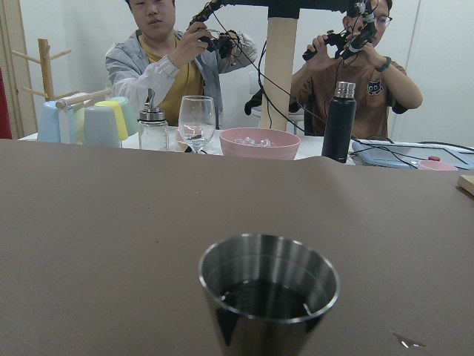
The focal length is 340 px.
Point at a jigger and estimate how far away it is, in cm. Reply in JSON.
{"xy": [270, 287], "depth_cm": 13.9}
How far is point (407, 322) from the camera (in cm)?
26.3
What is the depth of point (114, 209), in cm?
41.1
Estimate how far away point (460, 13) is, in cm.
226.6
